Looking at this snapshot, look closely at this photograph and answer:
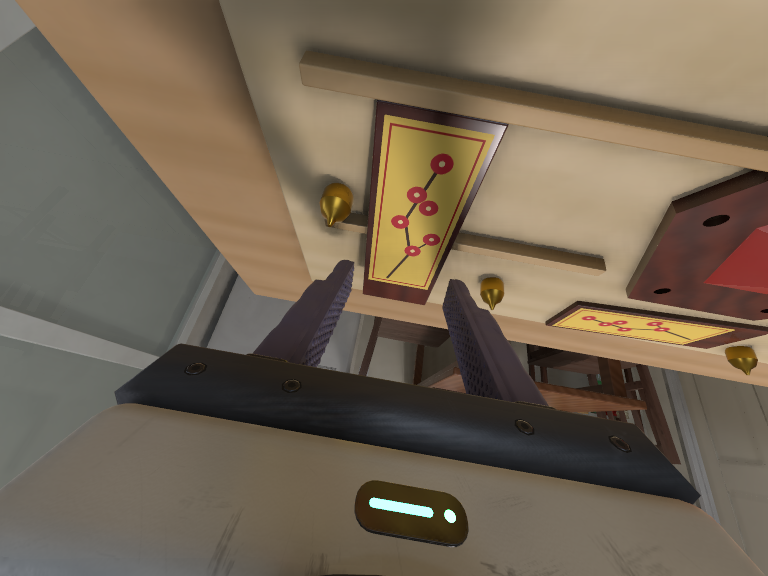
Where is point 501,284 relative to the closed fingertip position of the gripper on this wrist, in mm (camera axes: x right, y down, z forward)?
(85, -1, 24)

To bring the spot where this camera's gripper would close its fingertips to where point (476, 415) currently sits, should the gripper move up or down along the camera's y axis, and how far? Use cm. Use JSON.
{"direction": "down", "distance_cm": 3.4}

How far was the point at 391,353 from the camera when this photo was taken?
246.9 centimetres

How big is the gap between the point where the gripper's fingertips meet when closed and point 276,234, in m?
0.12

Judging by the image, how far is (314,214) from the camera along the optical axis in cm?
19.9

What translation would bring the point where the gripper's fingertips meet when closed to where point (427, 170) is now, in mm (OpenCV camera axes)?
(10, -56, -68)

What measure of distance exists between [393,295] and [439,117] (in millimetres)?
147

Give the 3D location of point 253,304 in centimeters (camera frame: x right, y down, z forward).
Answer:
(-86.5, 10.9, 188.1)

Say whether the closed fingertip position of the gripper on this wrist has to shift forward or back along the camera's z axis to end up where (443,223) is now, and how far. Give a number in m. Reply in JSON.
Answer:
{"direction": "back", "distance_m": 0.041}

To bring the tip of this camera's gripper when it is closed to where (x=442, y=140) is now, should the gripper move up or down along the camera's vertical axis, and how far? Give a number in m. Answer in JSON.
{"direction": "up", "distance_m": 0.064}

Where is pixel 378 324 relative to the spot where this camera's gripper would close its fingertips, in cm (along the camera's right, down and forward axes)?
(-4.1, 19.7, 130.2)

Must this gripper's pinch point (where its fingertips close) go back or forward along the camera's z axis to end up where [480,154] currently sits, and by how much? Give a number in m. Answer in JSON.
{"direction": "back", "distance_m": 0.079}

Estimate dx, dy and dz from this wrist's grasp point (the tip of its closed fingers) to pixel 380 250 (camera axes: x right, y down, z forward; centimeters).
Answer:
(-1.4, -2.4, -1.3)

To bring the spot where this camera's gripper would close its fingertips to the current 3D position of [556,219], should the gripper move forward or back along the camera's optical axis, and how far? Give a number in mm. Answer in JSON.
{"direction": "back", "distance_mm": 41}

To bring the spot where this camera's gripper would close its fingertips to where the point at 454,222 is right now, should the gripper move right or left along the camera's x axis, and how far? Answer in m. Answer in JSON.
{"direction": "right", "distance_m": 0.030}

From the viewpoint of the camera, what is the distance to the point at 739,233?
14.5 centimetres

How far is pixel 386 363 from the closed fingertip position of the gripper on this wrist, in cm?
231.4

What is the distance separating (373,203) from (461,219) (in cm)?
5.1

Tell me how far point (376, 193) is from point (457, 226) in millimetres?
51

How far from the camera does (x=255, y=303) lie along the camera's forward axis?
1.89 metres
